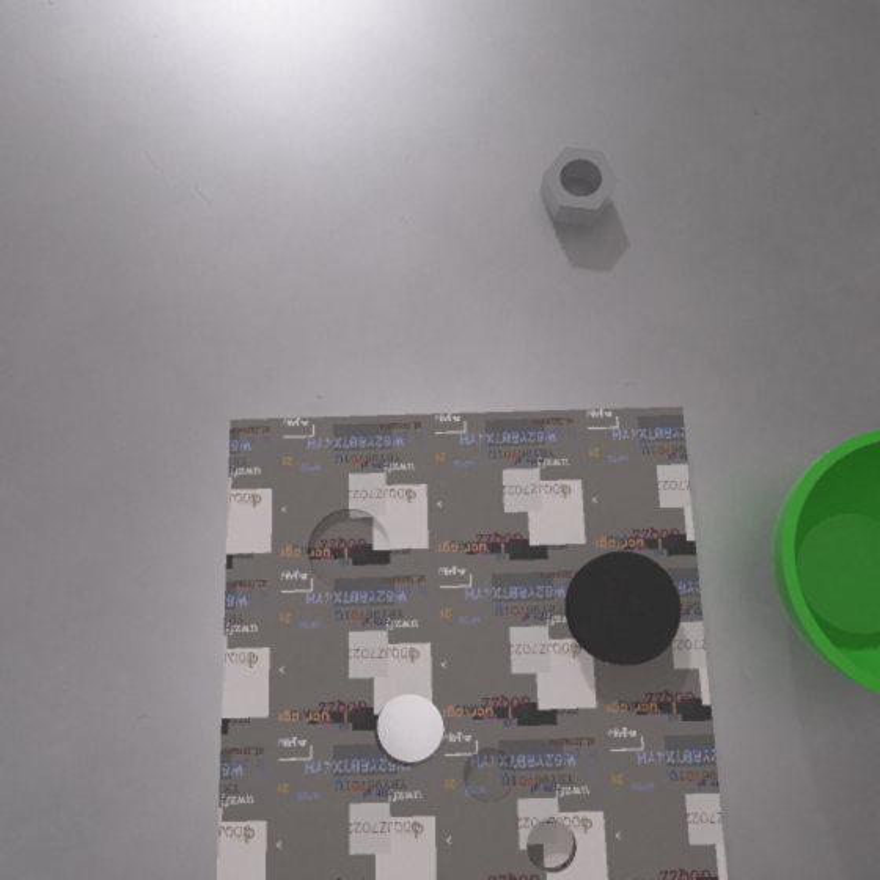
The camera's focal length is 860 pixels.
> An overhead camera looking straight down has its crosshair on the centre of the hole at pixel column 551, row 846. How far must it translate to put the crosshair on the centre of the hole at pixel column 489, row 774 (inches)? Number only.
1.5
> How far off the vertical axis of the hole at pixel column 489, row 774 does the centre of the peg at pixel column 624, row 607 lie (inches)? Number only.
3.5
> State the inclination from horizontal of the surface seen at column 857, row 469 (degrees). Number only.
67
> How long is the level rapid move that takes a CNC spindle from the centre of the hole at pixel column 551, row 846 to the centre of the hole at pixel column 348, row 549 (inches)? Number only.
5.9
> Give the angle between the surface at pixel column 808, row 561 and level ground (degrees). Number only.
0
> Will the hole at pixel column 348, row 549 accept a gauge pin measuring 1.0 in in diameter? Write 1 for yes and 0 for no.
1
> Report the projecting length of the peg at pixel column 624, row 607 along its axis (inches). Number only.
0.5
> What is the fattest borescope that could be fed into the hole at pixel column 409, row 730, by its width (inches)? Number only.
1.2
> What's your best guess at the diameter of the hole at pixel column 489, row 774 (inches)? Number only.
0.9
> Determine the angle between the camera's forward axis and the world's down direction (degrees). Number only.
13
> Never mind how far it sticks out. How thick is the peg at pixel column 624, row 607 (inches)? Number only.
1.9
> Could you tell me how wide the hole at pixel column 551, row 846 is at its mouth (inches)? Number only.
0.8
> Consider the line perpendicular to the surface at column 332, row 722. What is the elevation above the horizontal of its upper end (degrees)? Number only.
90
